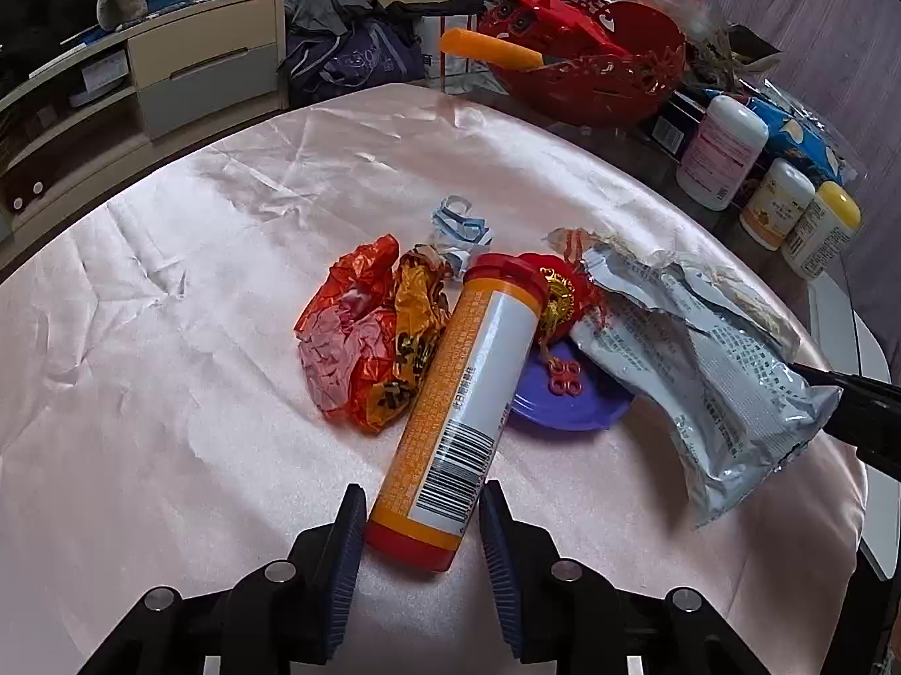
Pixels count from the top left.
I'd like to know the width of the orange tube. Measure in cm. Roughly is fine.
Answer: 3 cm.
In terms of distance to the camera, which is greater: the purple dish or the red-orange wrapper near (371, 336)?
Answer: The purple dish.
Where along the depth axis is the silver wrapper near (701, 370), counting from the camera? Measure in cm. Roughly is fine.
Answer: 12 cm.
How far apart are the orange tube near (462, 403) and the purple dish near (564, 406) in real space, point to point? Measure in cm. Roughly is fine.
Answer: 6 cm.
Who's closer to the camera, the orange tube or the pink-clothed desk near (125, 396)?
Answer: The orange tube.
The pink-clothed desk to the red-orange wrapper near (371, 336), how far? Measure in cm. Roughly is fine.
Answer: 11 cm.
